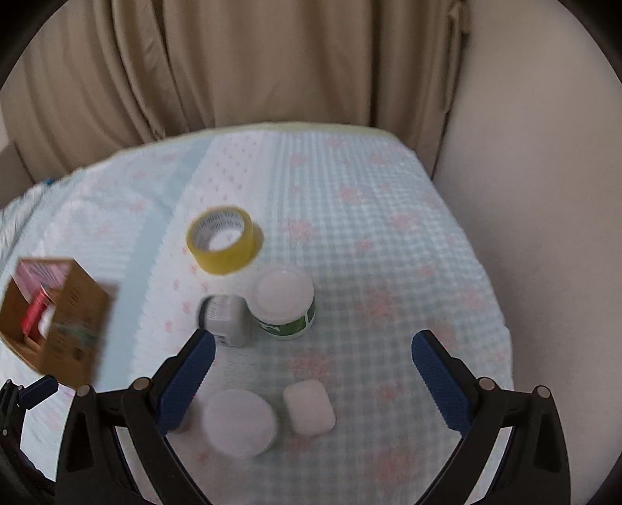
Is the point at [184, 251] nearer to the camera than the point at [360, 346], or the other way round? point at [360, 346]
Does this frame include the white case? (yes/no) Yes
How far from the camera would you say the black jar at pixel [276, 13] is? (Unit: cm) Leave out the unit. Not in the image
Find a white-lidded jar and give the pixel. [239, 423]
